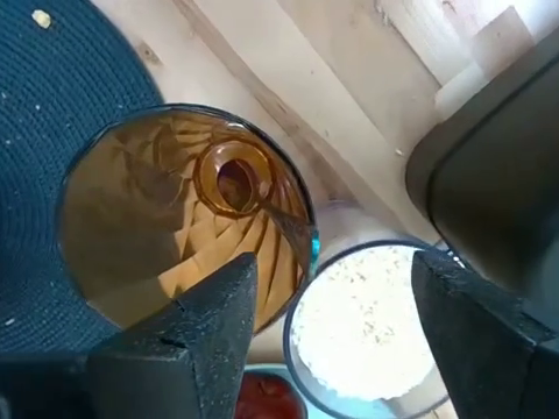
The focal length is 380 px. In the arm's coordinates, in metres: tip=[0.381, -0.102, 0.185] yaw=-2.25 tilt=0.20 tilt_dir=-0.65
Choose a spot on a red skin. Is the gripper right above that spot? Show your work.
Red skin: pixel (267, 400)
Going straight down, the gripper lands at: (322, 192)
Gap right in the image ≈ -0.041 m
Gap up in the image ≈ -0.150 m
Image right, in the arm's axes = (cos(yaw), sin(yaw)) = (cos(-2.25), sin(-2.25)) = (-0.628, -0.778)
Image up, in the arm's axes = (-sin(yaw), cos(yaw)) = (0.778, -0.628)
Move = gap right × image right + gap up × image up = -0.041 × (-0.628, -0.778) + (-0.150) × (0.778, -0.628) = (-0.091, 0.126) m
Goal = tip + move = (0.381, -0.102) + (-0.091, 0.126) = (0.290, 0.024) m
Length of the move = √((-0.091)² + 0.126²) = 0.155 m
Lined up (within 0.02 m)? 0.155 ≥ 0.02, so no
